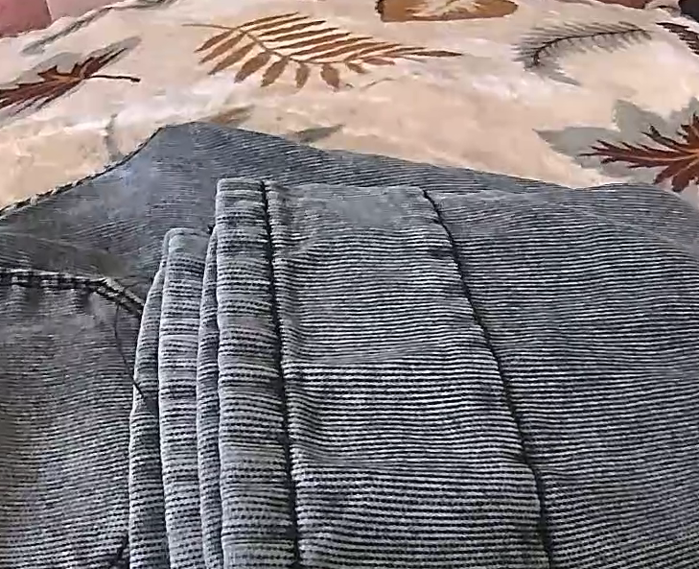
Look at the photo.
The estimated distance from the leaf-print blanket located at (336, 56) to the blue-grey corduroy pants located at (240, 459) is 300 millimetres.
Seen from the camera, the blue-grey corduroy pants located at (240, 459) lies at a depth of 114 millimetres.
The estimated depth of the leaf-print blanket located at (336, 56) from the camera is 353 millimetres.
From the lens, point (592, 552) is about 107 millimetres away.
